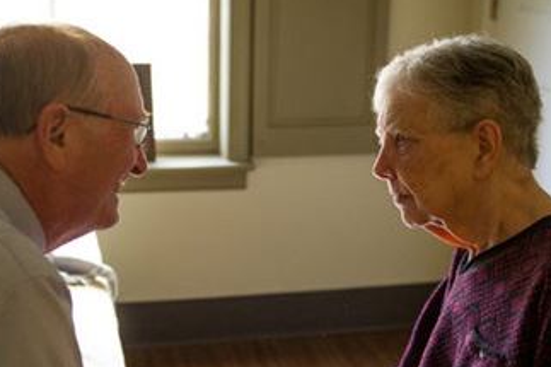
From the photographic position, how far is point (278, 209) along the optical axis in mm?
3362

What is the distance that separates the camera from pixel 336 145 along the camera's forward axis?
334 cm

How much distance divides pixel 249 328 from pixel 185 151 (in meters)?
0.72

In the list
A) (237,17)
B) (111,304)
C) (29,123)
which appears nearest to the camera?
(29,123)

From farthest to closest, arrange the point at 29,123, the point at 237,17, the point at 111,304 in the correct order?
the point at 237,17, the point at 111,304, the point at 29,123

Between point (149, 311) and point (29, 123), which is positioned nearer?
point (29, 123)

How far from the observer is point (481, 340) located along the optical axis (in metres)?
1.23

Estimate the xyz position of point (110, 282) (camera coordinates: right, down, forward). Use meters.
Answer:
(-0.44, 0.26, 2.36)

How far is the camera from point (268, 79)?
3245mm

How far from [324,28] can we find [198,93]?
518mm

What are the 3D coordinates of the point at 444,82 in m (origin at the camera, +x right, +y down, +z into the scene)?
(0.24, -0.14, 1.29)

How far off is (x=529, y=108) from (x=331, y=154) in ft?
6.81

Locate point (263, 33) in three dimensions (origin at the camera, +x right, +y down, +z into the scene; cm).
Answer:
(-4, -53, 320)

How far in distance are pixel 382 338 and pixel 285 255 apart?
1.63ft

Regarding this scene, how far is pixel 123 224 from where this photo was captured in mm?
3199

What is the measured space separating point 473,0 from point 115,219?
2.39 metres

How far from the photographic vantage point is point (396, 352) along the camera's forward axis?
3291 mm

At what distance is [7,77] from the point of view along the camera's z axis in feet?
3.65

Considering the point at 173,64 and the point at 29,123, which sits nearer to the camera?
the point at 29,123

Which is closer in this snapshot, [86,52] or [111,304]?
[86,52]

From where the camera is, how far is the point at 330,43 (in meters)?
3.27

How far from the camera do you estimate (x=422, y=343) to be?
1516mm

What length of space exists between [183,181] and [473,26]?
3.96 ft
